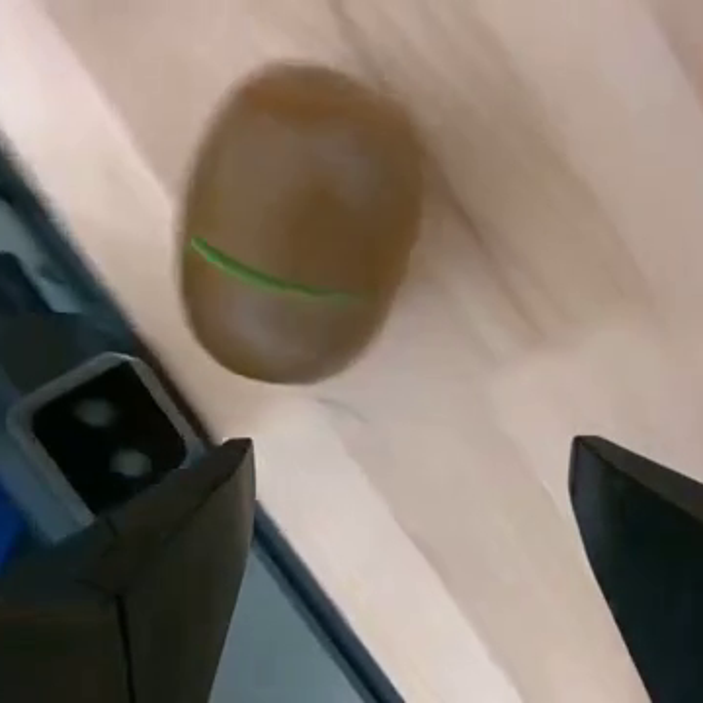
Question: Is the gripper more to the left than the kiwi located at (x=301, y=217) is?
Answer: no

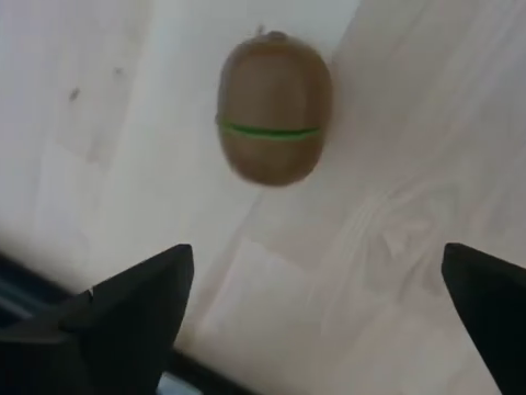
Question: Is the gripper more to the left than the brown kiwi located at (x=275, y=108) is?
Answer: no

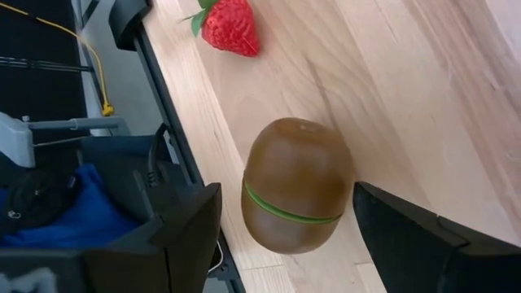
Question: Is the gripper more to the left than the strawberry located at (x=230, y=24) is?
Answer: no

